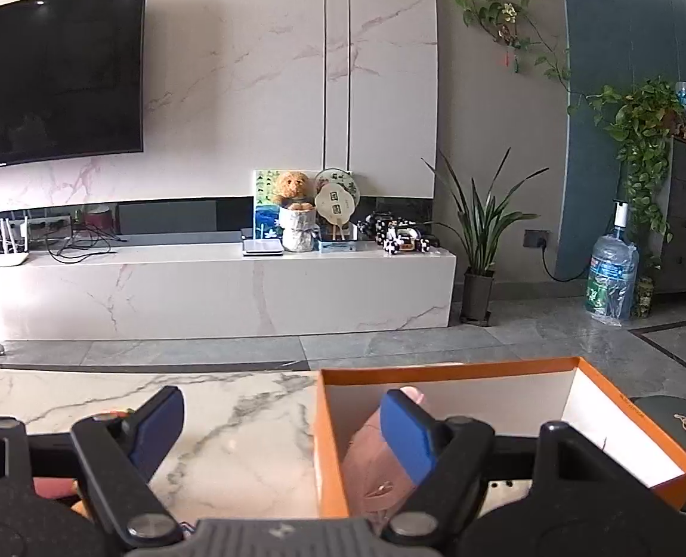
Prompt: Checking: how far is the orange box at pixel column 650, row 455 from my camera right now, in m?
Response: About 0.314 m.

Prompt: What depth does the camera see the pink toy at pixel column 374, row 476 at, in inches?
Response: It's roughly 13.3 in from the lens.

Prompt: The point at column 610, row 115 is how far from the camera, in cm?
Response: Maybe 198.9 cm.

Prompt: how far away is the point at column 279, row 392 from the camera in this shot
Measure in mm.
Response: Maybe 574 mm.

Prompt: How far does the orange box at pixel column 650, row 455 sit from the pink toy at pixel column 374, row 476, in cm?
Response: They're about 26.0 cm apart.

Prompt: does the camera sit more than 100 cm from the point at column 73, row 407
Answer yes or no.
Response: no

